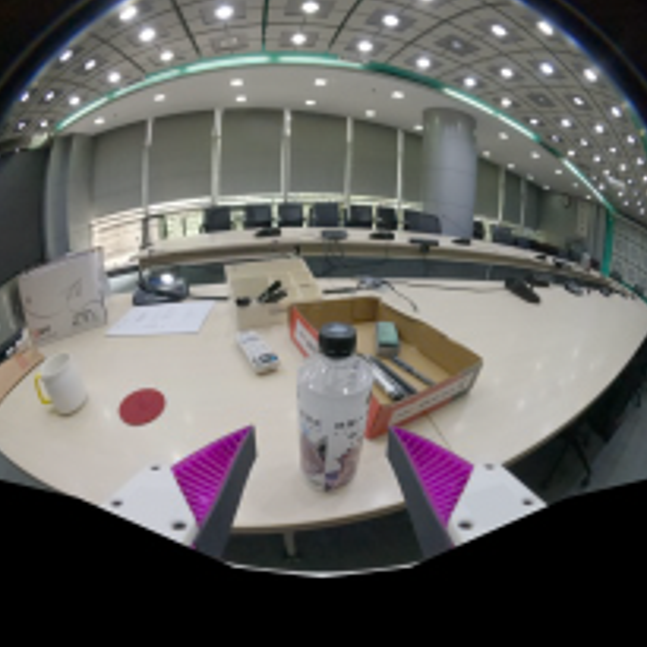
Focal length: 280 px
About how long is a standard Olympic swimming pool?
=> 50 metres
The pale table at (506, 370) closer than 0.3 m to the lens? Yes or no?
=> no
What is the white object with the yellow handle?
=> A mug
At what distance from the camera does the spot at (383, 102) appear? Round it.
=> About 3.6 m.
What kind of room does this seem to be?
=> A large conference room
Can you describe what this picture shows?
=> A gripper with two purple-ridged fingers faces a clear bottle with a black cap on a pale table, with a mug, a red disc and boxes nearby in a large meeting room.
